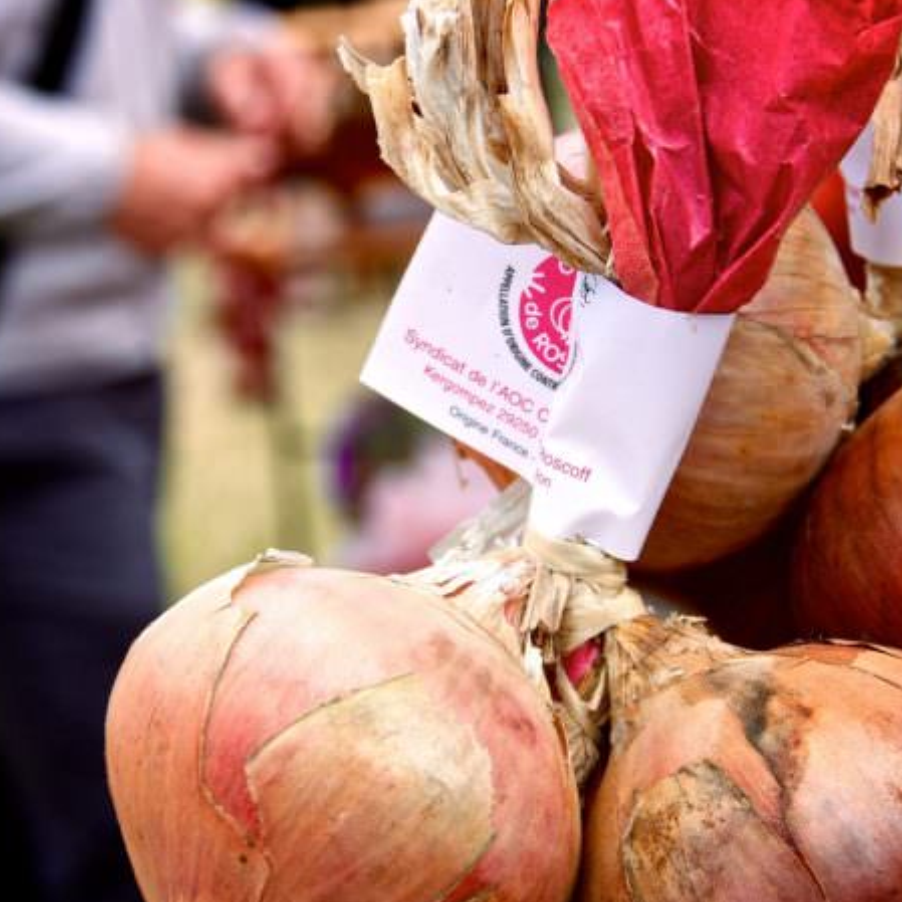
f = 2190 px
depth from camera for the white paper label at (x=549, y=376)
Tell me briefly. About 13.3 inches from the camera.
